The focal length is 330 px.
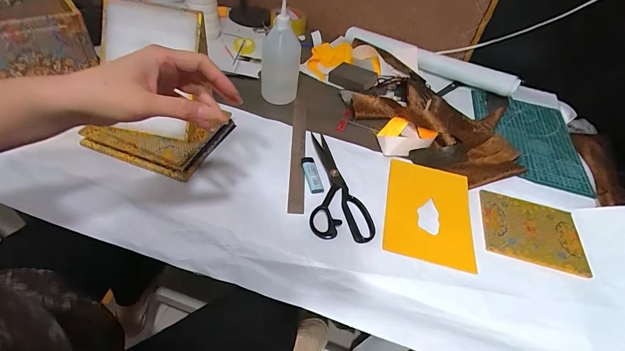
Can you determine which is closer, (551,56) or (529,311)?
(529,311)

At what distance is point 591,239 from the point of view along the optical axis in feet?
1.785

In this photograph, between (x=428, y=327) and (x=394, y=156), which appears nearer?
(x=428, y=327)

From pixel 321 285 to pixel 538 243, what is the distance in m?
0.361

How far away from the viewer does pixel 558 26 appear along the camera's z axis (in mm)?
828

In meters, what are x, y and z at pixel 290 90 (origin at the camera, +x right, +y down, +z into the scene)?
(-0.049, -0.186, 0.727)

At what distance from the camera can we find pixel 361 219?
0.528 metres

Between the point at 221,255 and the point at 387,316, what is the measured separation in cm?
25.6

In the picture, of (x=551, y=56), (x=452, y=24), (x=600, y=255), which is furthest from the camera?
(x=452, y=24)

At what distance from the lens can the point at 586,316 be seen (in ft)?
1.525

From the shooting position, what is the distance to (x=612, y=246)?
53.1 cm

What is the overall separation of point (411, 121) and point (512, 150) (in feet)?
0.711

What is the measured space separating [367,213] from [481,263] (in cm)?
18.7

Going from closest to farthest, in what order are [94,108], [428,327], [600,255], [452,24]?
[94,108], [428,327], [600,255], [452,24]

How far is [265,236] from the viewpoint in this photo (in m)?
0.494

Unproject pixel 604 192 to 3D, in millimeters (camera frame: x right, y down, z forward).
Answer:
(704, 41, 800)

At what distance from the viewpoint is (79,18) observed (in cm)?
54.4

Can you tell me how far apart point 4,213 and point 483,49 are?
4.611 ft

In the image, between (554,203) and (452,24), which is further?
(452,24)

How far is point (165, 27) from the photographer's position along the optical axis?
1.839 feet

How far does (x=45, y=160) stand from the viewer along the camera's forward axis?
1.779 ft

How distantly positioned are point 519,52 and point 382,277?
0.768 m

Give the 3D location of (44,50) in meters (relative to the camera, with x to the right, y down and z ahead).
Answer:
(-0.430, -0.201, 0.535)
